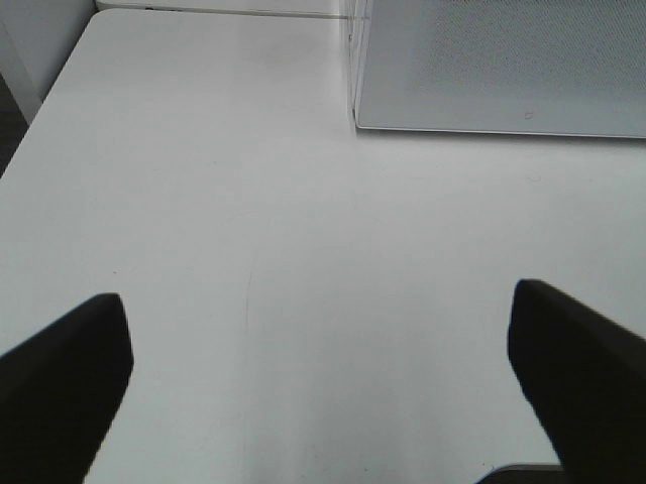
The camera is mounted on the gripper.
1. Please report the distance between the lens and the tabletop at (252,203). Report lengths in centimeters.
Around 48 centimeters.
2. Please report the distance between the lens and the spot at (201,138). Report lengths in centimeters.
Around 53 centimeters.
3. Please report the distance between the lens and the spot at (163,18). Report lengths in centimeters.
Around 68 centimeters.
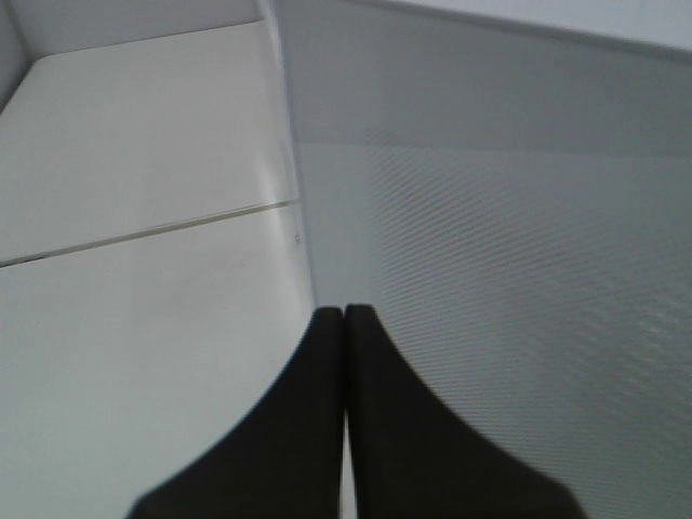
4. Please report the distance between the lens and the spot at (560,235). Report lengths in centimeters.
Around 15 centimeters.
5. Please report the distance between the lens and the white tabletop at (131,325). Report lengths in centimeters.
Around 42 centimeters.
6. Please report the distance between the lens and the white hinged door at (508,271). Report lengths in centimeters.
Around 18 centimeters.
